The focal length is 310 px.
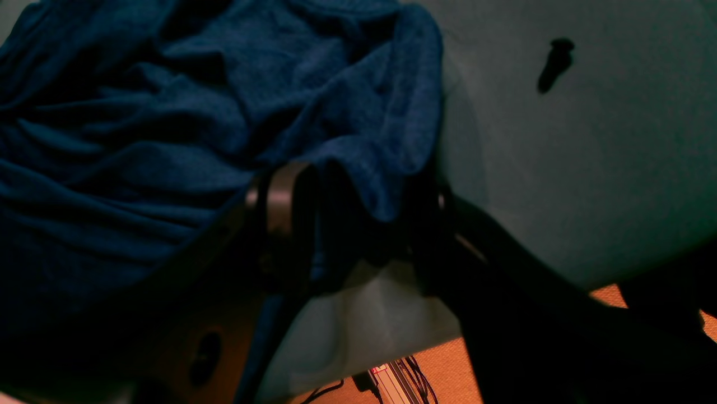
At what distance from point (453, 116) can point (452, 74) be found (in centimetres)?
2.0

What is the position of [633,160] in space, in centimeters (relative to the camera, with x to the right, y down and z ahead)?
(10.8, -1.7, 12.1)

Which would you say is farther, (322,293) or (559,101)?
(322,293)

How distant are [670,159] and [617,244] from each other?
0.038 meters

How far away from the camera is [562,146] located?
0.424 feet

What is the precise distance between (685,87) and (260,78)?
178 millimetres

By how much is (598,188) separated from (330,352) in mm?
157

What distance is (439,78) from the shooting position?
0.126 m

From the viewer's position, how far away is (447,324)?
15.7cm

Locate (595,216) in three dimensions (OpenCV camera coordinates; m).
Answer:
(0.097, 0.006, 0.126)

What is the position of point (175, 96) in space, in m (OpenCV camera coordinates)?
(-0.104, -0.059, 0.172)

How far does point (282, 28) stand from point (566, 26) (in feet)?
0.423

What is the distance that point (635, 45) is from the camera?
118mm

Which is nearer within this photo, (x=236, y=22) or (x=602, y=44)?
(x=602, y=44)

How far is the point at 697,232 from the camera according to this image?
0.115 meters

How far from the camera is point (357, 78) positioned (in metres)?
0.134

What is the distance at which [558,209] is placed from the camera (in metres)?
0.131

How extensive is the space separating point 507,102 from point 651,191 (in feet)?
0.213

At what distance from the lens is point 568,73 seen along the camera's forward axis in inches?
5.00

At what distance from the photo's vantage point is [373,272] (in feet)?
0.550
